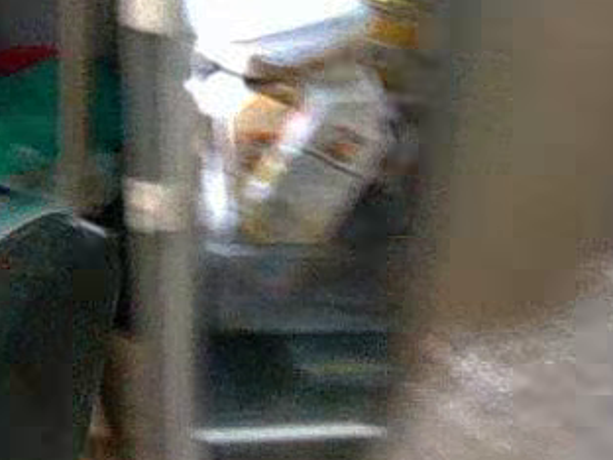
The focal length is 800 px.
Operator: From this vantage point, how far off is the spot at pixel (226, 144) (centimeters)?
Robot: About 75.8 cm.
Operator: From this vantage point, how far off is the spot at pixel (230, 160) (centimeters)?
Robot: That's 76.9 cm.
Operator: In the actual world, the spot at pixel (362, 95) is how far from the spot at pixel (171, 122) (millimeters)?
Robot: Just about 215 mm.
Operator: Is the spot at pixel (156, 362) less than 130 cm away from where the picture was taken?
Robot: yes
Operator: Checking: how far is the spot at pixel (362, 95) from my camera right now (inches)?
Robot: That's 26.2 in.
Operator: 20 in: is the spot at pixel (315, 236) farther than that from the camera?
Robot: yes
